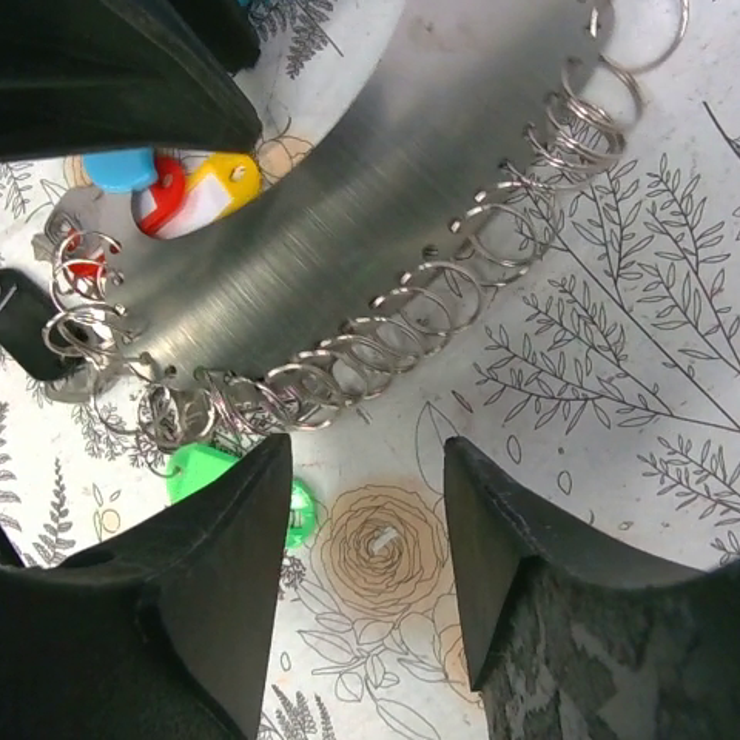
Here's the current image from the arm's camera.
1. Sorting the image centre and the bright green-capped key at pixel (x=198, y=463) by x ascending, which comes first, the object or the centre?
The object
2. Facing the lens head-on, would the bright green-capped key at pixel (x=198, y=463) be off to your right or left?
Right
3. If this photo were printed as a transparency, would the black tag at pixel (x=13, y=307) appear on the left or right when viewed face-down?
Right
4. Were the photo printed and hung upside down on a wall, which of the bright green-capped key at pixel (x=198, y=463) or the black tag at pixel (x=13, y=307) would be seen nearer the floor?
The black tag
